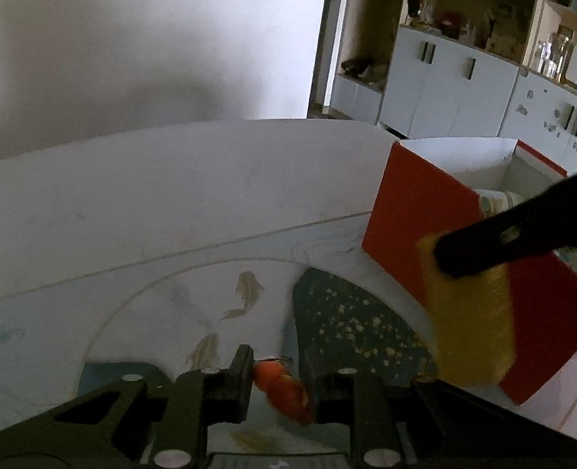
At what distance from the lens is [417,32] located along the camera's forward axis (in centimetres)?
191.0

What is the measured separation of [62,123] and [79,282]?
0.863 metres

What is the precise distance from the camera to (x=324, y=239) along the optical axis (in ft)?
1.051

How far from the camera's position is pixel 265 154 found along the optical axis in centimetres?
43.8

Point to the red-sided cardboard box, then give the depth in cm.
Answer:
(425, 218), 24.7 cm

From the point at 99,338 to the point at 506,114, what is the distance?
2.014 meters

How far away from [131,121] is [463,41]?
2056 mm

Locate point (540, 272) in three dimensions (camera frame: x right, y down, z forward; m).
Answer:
(0.156, 0.019, 0.180)

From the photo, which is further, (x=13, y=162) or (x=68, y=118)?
(x=68, y=118)

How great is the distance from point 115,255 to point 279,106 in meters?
1.012

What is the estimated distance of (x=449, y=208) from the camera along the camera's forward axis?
22.9 centimetres

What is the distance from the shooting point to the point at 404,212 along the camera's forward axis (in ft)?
0.861

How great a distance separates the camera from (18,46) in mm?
641

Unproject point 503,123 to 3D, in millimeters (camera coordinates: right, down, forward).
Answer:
(1146, -618, 1601)

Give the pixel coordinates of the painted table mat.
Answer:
[353,323]

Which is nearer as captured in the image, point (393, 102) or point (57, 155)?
point (57, 155)

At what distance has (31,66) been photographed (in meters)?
0.694

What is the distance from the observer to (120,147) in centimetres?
39.3

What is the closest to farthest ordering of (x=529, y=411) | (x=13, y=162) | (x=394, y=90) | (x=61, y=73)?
(x=529, y=411) → (x=13, y=162) → (x=61, y=73) → (x=394, y=90)
